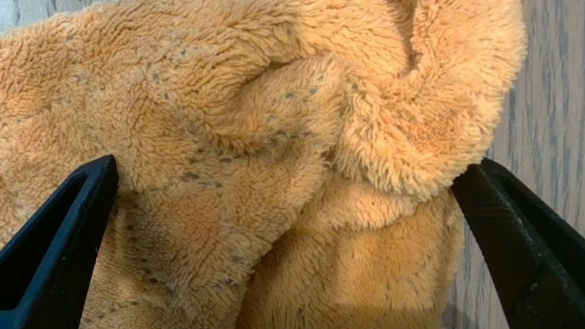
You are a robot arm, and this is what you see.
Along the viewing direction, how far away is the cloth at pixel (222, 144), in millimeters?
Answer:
The cloth at pixel (222, 144) sits about 104 mm away.
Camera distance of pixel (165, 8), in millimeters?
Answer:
107 mm.
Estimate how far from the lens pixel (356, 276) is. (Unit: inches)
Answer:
That's 4.5 in.
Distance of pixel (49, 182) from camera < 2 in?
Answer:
no
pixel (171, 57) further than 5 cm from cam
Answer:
yes
